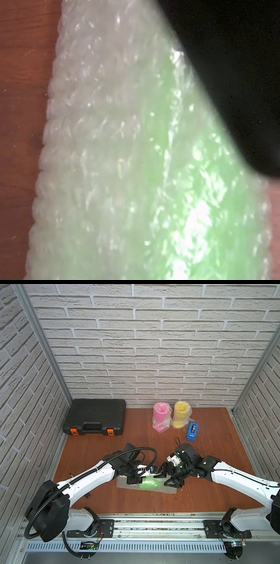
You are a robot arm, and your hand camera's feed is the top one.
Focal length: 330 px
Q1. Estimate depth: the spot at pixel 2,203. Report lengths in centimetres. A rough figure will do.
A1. Depth: 19 cm.

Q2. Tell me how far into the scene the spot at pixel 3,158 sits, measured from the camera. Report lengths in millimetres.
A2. I'd estimate 189 mm.

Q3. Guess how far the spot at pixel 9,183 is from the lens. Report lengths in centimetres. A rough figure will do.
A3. I'd say 19 cm.

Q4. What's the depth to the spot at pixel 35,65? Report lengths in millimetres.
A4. 189 mm from the camera.

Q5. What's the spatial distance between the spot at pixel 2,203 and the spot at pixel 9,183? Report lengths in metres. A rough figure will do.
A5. I get 0.01 m.

